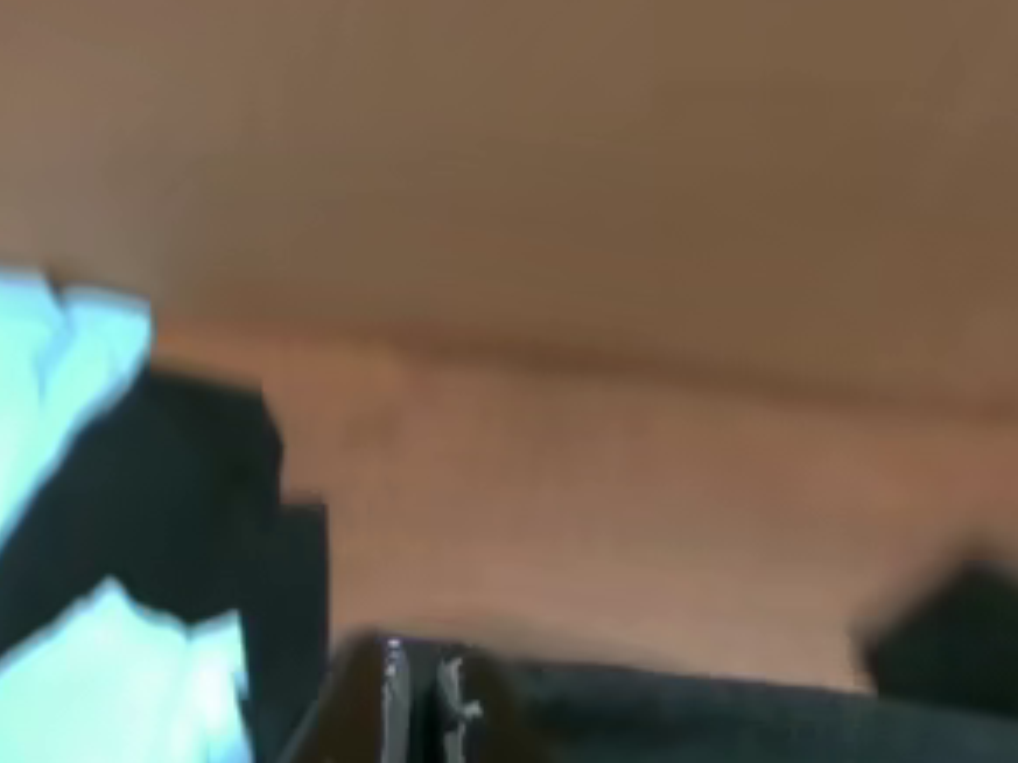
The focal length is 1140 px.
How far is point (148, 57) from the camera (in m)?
0.598
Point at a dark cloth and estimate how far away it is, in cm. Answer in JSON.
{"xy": [155, 516], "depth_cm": 68.8}
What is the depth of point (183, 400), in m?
0.758
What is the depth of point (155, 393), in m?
0.761
